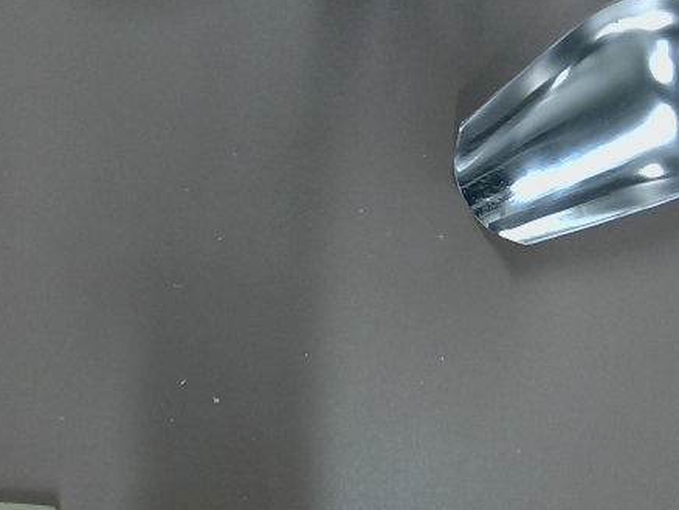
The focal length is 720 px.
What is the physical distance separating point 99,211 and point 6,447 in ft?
0.428

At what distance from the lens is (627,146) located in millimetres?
342

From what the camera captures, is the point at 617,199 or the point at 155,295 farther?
the point at 155,295

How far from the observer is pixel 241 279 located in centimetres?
38.0

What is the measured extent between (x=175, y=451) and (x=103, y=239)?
4.59 inches

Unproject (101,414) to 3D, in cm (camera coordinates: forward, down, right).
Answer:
(38.4, 8.2, -12.2)

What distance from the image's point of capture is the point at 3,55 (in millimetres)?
390

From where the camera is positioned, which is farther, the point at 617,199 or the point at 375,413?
the point at 375,413

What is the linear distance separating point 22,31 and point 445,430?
30.5cm

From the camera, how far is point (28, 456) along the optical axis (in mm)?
387

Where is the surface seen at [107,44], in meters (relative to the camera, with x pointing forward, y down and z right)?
(0.386, -0.111, -0.121)

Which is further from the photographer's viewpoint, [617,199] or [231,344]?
[231,344]

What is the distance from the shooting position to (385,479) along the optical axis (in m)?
0.373

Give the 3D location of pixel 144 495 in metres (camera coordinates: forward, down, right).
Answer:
(0.382, 0.124, -0.100)

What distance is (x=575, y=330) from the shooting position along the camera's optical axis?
0.366 meters

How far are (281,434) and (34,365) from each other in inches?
5.22

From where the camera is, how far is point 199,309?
38.1 centimetres

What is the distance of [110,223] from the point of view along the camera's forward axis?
0.385 meters

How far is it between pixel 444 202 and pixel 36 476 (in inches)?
10.01

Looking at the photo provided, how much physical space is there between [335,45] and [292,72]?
0.027 m

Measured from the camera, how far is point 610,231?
0.365 m
